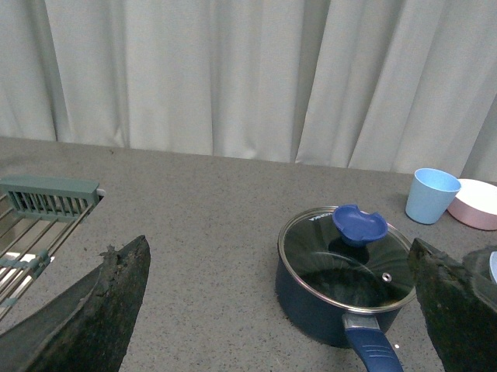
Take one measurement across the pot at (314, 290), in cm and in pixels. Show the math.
Real size ≈ 14.9 cm
Edges: (276, 276), (412, 299)
Size in the image = √((412 - 276)² + (299 - 276)²) = 138 px
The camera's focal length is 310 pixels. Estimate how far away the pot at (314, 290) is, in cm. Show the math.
Distance from the camera = focal length · real size / size in the image = 310 · 14.9 / 138 = 33.5 cm
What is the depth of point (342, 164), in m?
0.74
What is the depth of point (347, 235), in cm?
33.6
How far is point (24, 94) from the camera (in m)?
0.69
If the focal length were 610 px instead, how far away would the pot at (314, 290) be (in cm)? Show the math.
Distance from the camera = focal length · real size / size in the image = 610 · 14.9 / 138 = 65.9 cm
